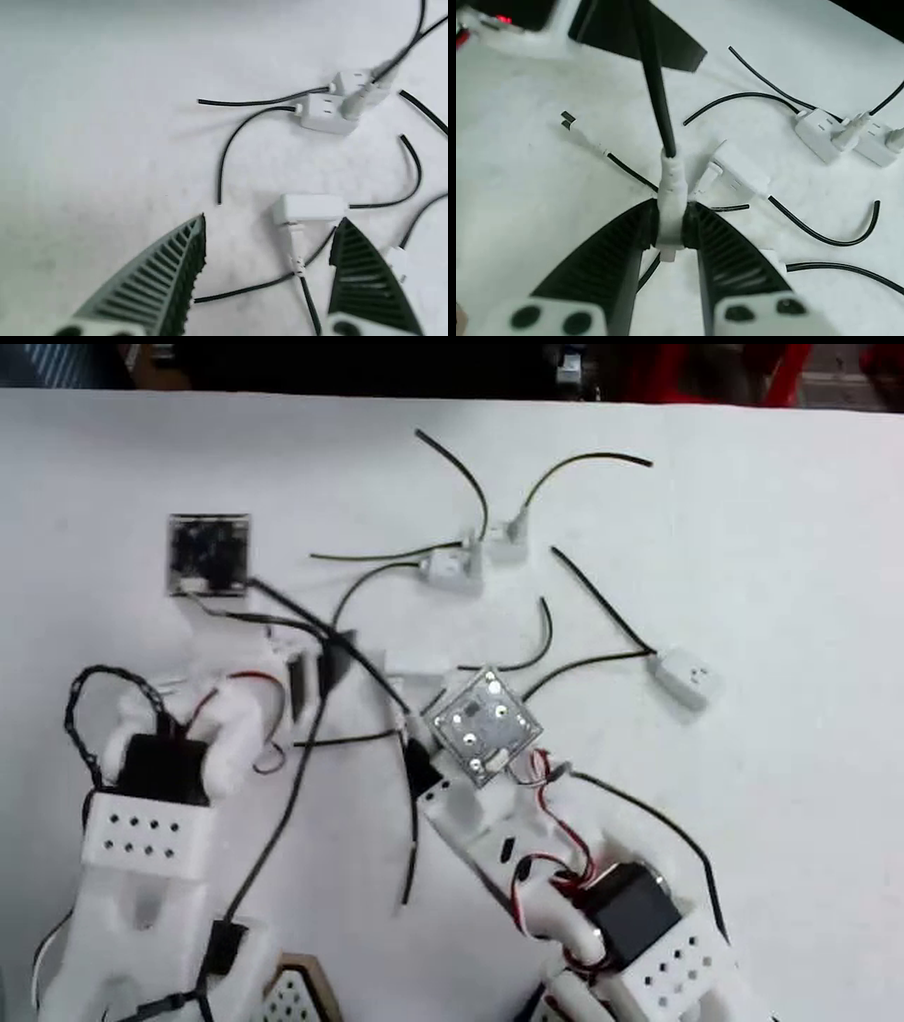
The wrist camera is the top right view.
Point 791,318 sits 7 cm from the camera.
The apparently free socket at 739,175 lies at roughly 24 cm from the camera.
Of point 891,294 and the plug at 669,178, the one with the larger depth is point 891,294.
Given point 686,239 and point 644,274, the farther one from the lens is point 644,274.
